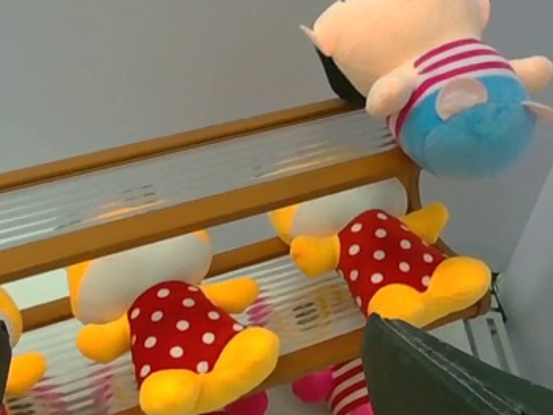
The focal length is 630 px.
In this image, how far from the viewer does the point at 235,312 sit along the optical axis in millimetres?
452

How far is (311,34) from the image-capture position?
0.47m

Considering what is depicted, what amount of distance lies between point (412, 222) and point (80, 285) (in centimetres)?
26.8

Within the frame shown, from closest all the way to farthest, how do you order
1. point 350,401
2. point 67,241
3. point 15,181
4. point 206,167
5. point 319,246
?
point 67,241, point 15,181, point 206,167, point 319,246, point 350,401

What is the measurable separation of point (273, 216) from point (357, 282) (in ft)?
0.33

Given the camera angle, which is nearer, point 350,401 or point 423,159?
point 423,159

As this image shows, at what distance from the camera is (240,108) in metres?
0.68

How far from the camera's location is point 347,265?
48.7 cm

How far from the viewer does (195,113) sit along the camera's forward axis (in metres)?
0.68

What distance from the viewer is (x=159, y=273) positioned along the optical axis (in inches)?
17.05

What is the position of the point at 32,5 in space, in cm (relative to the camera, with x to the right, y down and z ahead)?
(-24.4, -20.3, 60.6)

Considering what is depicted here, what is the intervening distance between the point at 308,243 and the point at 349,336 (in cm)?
7.9

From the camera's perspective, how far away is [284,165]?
449 millimetres

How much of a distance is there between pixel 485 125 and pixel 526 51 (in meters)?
0.29

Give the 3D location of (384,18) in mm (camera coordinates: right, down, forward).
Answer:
(69, -124, 431)

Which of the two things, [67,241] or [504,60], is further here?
[504,60]

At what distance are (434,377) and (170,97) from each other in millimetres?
598

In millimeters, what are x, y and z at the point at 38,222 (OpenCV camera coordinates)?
(-151, 9, 381)

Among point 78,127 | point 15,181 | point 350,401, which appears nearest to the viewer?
point 15,181

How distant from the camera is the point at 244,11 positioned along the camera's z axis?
616 mm

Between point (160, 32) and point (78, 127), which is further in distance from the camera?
point (78, 127)

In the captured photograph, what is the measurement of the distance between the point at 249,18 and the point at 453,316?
33.5 cm

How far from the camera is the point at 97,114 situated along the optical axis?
0.68 meters
